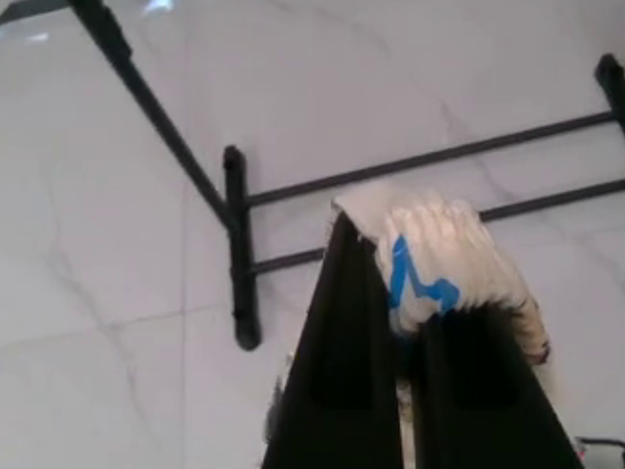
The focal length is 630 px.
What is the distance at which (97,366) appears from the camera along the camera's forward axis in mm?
1060

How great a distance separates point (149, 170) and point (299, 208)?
0.339 meters

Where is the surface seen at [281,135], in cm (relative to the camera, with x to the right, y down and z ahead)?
(-5.8, -19.5, 123.6)

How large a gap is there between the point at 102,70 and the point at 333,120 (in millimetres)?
584

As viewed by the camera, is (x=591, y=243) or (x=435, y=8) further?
(x=435, y=8)

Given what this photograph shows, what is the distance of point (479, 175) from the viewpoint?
3.579 feet

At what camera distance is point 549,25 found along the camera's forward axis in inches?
48.65

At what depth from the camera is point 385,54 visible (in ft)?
4.227

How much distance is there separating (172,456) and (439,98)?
0.792 meters

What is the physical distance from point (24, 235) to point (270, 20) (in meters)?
0.697

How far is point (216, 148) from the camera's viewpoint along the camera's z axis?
125.4 centimetres

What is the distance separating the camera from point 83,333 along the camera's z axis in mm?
1100

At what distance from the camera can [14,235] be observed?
1.250 metres

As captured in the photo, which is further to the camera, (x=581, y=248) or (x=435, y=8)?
(x=435, y=8)

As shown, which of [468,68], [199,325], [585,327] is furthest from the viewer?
[468,68]

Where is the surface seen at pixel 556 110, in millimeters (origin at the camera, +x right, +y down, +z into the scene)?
(450, -228, 1129)

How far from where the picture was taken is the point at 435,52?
1.263 metres

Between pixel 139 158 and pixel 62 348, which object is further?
pixel 139 158

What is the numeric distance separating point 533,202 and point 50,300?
870 mm

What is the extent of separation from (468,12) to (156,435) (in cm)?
101.7

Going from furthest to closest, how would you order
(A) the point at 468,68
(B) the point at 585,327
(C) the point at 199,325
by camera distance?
(A) the point at 468,68 > (C) the point at 199,325 > (B) the point at 585,327

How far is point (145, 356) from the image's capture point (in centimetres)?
105.2

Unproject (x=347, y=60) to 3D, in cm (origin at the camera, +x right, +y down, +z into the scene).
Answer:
(7.5, -36.3, 130.2)
